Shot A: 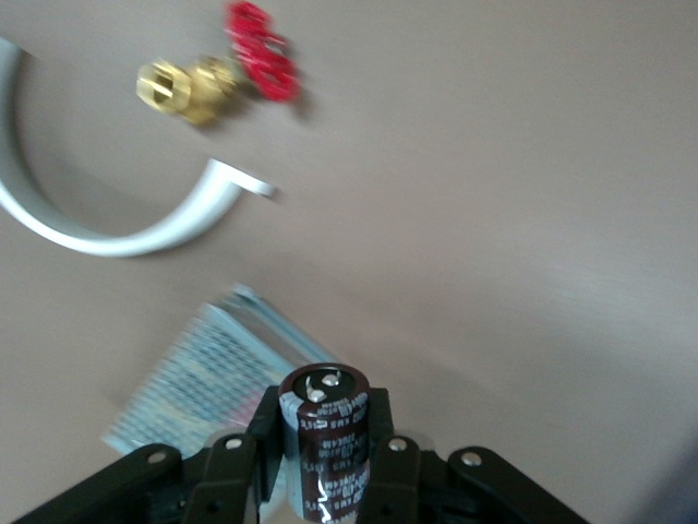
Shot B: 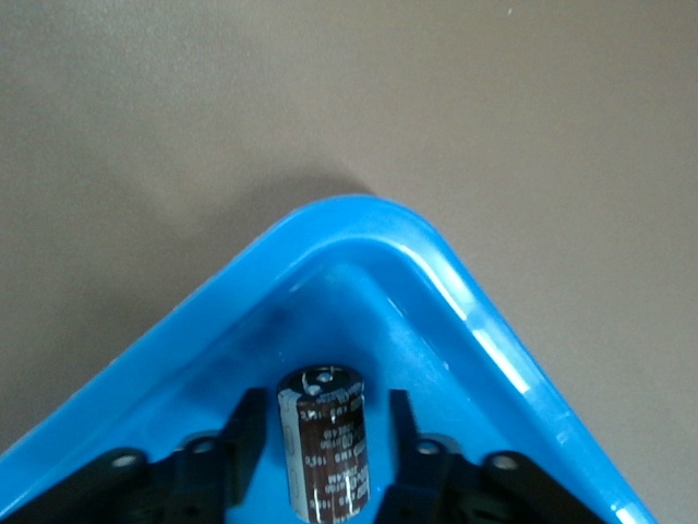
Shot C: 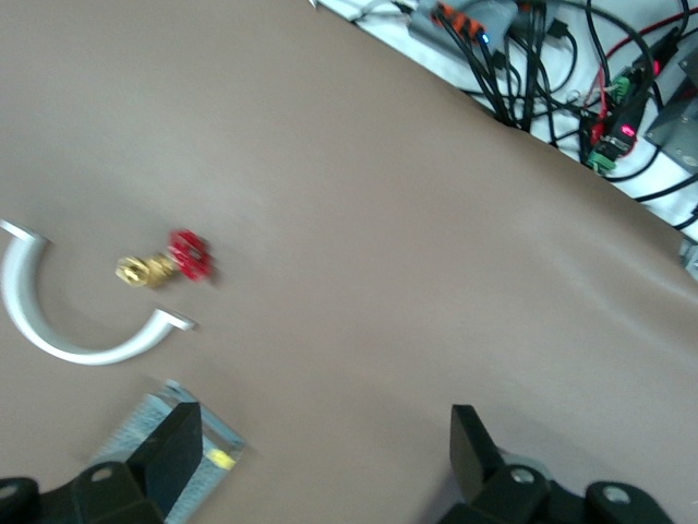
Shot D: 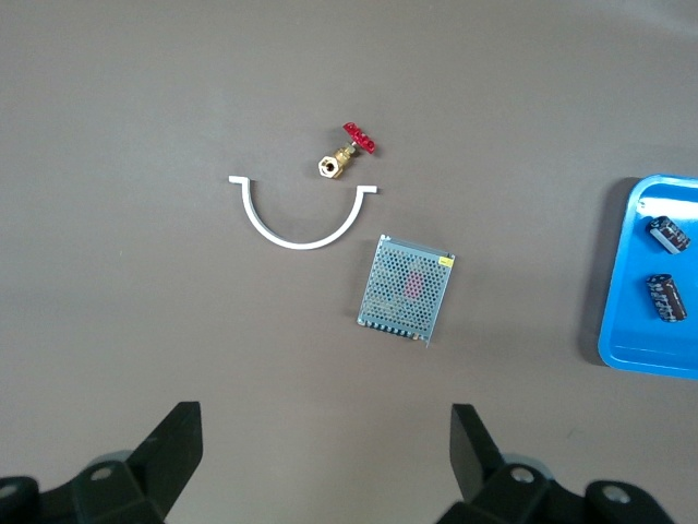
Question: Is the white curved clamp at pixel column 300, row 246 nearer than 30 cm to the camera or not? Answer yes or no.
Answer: no

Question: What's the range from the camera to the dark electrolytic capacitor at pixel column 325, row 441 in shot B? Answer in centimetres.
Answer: 13.4 cm

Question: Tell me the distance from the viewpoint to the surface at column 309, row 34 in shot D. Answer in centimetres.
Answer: 55.7 cm

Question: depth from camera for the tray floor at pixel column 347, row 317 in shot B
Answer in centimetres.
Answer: 15.4 cm

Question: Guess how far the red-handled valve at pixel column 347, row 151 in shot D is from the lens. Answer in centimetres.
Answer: 54.8 cm

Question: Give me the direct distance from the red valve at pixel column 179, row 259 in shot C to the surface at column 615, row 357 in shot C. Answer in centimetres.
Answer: 45.9 cm

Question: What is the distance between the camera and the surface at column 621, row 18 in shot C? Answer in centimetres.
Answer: 46.0 cm

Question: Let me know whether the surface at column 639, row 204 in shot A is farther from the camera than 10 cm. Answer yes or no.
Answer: yes

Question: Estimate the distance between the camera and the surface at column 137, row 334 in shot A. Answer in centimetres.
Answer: 27.7 cm

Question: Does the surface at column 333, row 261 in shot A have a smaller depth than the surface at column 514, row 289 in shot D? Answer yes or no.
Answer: yes

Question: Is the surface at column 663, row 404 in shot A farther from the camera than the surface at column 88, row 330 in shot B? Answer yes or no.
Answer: yes

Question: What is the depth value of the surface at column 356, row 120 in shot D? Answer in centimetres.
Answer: 57.0 cm

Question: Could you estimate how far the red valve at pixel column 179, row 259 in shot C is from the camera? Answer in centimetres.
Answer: 39.1 cm

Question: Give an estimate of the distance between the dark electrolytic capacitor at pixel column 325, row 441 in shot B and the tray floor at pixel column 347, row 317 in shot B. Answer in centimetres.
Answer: 4.3 cm

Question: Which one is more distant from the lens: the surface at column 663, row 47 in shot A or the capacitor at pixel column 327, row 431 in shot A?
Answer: the surface at column 663, row 47 in shot A

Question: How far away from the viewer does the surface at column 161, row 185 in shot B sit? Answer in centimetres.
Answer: 14.1 cm

